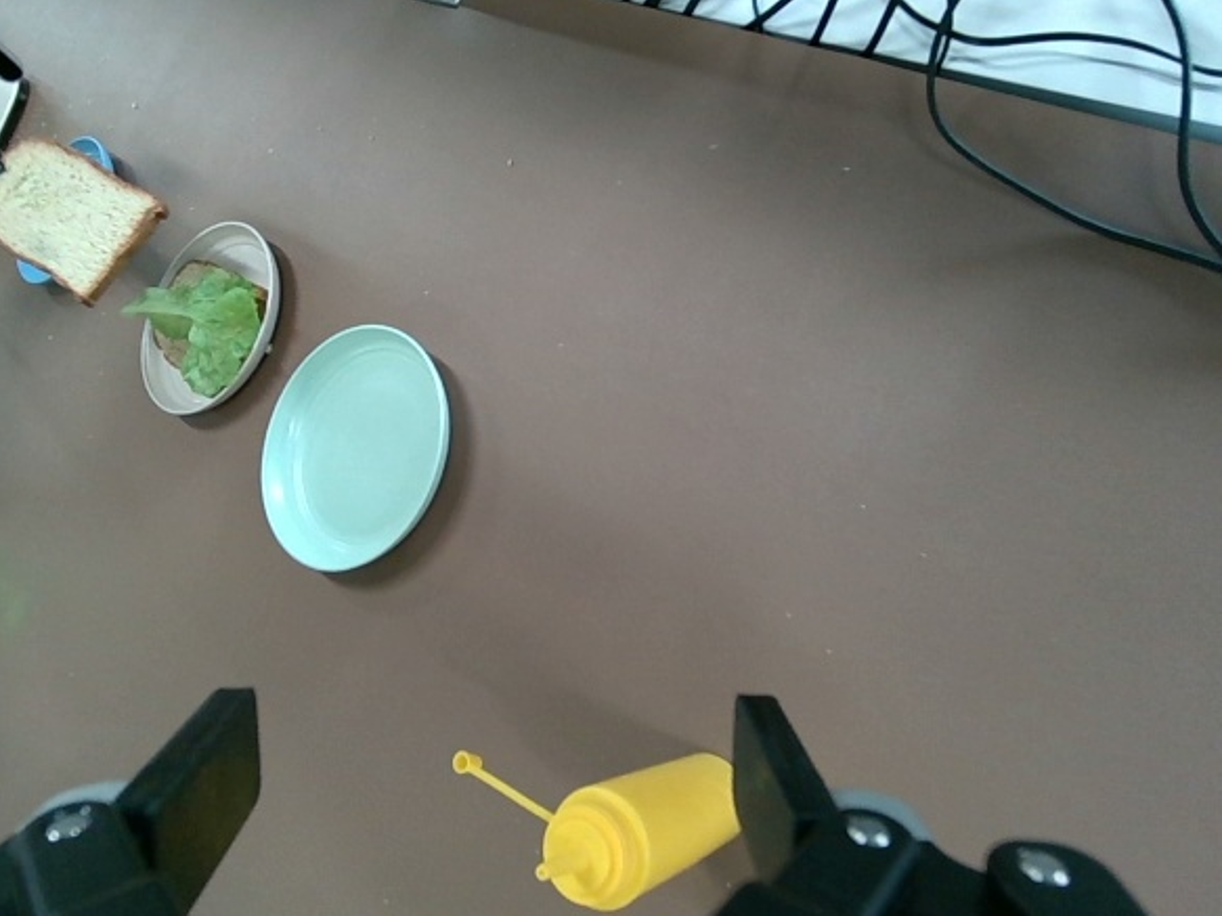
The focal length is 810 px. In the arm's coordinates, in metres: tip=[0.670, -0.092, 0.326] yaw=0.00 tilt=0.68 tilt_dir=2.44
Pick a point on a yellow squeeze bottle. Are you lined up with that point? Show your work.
Yellow squeeze bottle: pixel (631, 831)
Going straight down, the gripper lands at: (857, 679)
Error right in the picture ≈ -0.068 m
Error up in the picture ≈ -0.057 m
Picture right, in the arm's axes = (cos(yaw), sin(yaw)) = (cos(0.00), sin(0.00)) = (1.000, 0.000)
Picture up, in the arm's axes = (-sin(yaw), cos(yaw)) = (0.000, 1.000)
Move = error right × picture right + error up × picture up = -0.068 × (1.000, 0.000) + (-0.057) × (0.000, 1.000) = (-0.068, -0.057) m
Target = tip + move = (0.670, -0.092) + (-0.068, -0.057) = (0.602, -0.149) m
Distance to move = √((-0.068)² + (-0.057)²) = 0.089 m
Lined up (within 0.02 m)? 0.089 ≥ 0.02, so no
